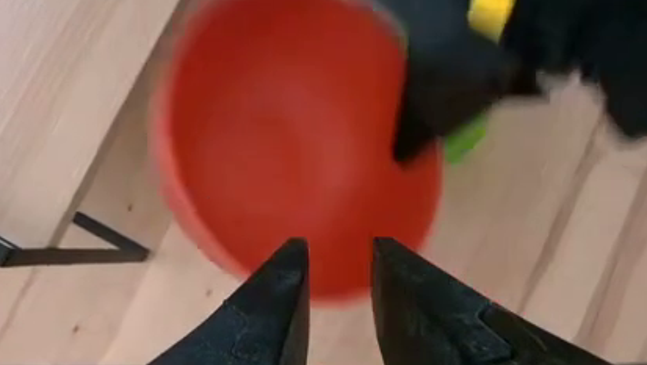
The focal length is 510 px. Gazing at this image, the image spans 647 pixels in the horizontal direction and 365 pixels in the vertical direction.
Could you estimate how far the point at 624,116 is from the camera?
202 mm

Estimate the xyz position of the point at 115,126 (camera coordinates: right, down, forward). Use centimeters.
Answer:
(-12.2, -3.3, 29.0)

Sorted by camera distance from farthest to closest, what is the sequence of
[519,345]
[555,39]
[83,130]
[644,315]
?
[644,315], [83,130], [555,39], [519,345]

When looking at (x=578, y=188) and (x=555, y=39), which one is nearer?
(x=555, y=39)

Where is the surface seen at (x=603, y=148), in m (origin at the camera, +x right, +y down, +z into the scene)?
(0.223, -0.028, 0.412)

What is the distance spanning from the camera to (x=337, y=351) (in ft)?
1.323

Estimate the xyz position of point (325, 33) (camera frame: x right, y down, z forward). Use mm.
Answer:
(0, -68, 231)

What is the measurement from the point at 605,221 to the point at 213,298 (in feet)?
1.041

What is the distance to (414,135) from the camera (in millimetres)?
244

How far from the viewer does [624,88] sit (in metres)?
0.200

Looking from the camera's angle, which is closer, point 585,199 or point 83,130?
point 83,130

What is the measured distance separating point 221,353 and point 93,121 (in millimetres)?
264

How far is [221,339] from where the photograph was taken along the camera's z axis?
62 millimetres

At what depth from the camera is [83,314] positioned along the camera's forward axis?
0.419 metres

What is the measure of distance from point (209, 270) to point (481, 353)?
0.378 metres

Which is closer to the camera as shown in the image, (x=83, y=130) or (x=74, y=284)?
(x=83, y=130)

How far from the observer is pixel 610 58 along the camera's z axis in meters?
0.202

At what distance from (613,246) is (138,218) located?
15.11 inches

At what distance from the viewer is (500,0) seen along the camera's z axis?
167 mm

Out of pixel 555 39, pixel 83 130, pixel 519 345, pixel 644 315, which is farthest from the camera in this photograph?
pixel 644 315

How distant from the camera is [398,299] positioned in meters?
0.087

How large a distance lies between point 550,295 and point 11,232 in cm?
37.7

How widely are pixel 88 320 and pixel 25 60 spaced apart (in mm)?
227
